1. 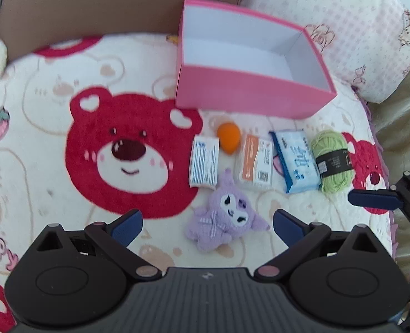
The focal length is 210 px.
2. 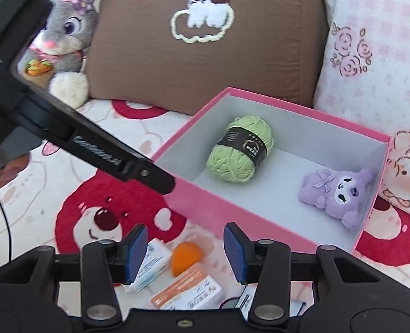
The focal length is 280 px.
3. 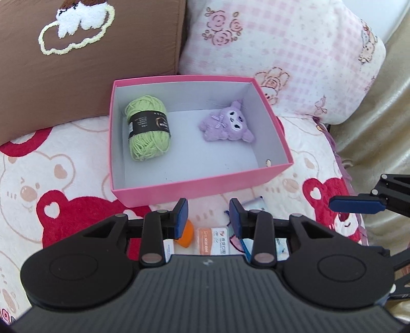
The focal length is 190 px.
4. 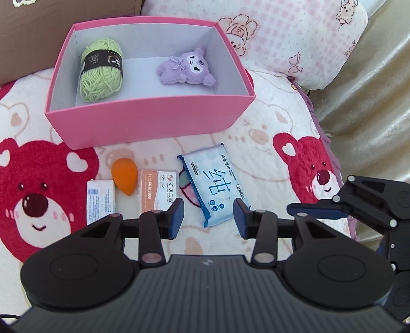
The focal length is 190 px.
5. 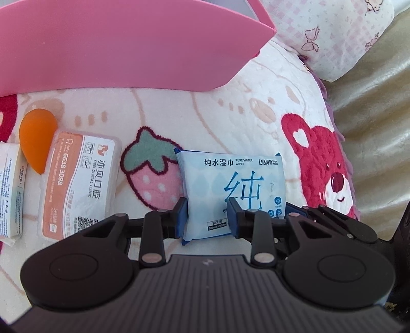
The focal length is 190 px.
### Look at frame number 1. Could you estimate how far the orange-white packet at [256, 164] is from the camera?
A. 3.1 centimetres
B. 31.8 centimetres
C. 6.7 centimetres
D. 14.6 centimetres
B

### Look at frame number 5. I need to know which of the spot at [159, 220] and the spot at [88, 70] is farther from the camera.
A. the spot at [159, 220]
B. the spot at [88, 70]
B

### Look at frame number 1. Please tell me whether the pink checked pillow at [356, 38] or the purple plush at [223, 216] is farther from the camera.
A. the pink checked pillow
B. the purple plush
A

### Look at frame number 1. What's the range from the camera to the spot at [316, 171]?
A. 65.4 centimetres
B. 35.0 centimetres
B

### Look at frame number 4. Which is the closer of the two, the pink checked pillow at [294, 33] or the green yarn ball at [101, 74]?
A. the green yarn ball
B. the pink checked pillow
A

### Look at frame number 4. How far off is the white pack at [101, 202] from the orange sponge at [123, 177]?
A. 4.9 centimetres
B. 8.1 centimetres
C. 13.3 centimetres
A

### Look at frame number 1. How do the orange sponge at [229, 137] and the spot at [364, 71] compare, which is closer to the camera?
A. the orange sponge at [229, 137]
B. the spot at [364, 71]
A

